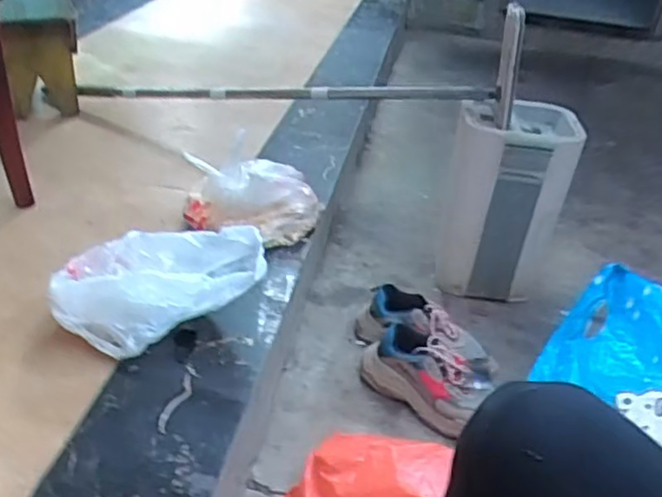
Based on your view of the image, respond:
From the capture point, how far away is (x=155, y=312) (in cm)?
101.3

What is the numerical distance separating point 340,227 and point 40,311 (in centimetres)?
82.1

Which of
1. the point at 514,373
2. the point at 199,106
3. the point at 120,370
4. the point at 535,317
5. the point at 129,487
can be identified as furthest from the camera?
the point at 199,106

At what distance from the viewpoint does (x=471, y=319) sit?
4.813ft

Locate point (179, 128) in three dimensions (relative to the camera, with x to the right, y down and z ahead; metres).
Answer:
(-0.464, -0.368, 2.108)

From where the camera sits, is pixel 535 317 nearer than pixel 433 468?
No

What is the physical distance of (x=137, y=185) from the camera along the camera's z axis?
166.6 cm

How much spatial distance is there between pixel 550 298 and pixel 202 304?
0.895 meters

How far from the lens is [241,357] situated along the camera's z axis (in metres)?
1.034

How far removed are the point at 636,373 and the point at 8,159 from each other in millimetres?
1244

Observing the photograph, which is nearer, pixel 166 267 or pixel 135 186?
pixel 166 267

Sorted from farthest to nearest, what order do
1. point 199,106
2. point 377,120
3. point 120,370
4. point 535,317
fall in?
1. point 377,120
2. point 199,106
3. point 535,317
4. point 120,370

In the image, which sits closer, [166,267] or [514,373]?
[166,267]

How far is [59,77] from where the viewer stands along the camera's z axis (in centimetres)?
208.1

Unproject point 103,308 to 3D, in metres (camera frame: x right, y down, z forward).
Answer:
(-0.332, 0.088, 1.007)

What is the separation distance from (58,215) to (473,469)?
1.189 m

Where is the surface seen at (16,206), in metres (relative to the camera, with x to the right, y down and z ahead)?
(-0.680, -0.091, 1.492)

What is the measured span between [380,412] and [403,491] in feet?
1.109

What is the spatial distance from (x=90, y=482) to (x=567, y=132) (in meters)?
1.143

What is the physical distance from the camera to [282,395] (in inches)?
47.20

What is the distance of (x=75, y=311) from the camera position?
1.013 metres

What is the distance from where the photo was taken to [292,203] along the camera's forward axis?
54.12 inches

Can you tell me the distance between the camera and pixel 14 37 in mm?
2000
